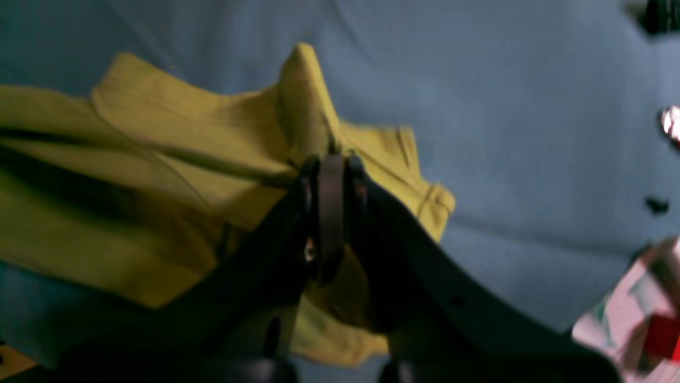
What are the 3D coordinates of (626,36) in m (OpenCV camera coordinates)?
(0.210, -0.114, 0.210)

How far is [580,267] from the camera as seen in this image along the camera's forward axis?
7.67 inches

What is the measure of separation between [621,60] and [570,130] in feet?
0.22

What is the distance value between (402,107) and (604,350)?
20.9 cm

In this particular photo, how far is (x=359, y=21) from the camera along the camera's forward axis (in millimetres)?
219

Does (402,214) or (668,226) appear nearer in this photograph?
(402,214)

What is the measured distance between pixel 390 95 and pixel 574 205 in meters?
0.15

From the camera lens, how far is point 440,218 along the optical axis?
0.642 ft

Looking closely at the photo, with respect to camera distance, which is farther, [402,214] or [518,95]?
[518,95]

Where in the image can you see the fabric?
(176, 144)

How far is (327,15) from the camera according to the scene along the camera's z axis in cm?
22.0

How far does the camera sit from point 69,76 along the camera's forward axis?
21.8 cm

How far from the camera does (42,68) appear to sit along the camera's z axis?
0.22 m

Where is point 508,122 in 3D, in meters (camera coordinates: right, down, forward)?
(0.119, -0.049, 0.207)

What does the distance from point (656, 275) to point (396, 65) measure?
0.23 m

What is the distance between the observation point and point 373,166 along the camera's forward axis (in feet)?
0.57

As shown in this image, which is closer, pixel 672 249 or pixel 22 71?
pixel 672 249

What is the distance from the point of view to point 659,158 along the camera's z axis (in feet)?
0.65
